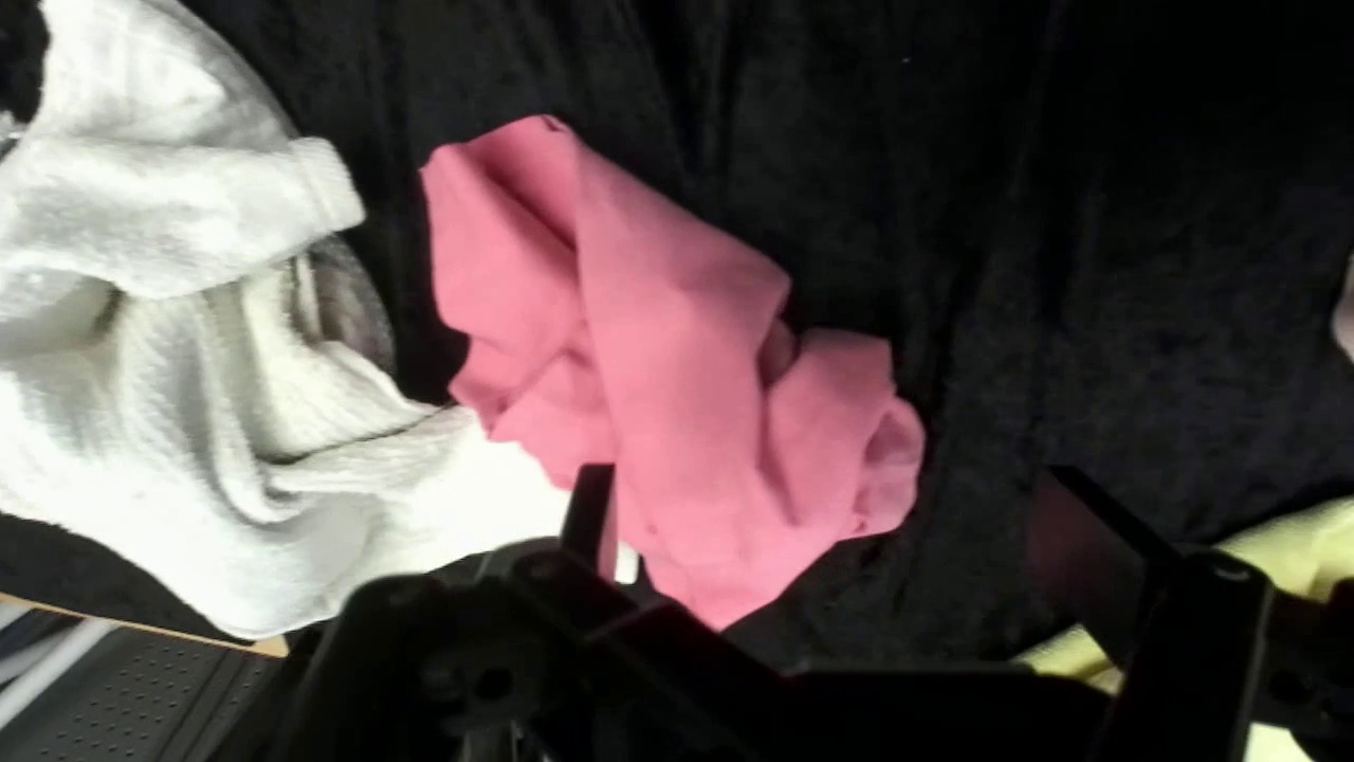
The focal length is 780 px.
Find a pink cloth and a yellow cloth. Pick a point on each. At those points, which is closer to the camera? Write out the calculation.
Pink cloth: at (641, 372), depth ≈ 24.5 cm
Yellow cloth: at (1299, 546), depth ≈ 28.8 cm
Depths: 24.5 < 28.8
Answer: pink cloth
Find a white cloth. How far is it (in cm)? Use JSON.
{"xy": [214, 440], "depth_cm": 28.5}
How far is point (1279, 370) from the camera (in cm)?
26.7
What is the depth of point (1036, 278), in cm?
26.8
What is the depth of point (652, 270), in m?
0.240
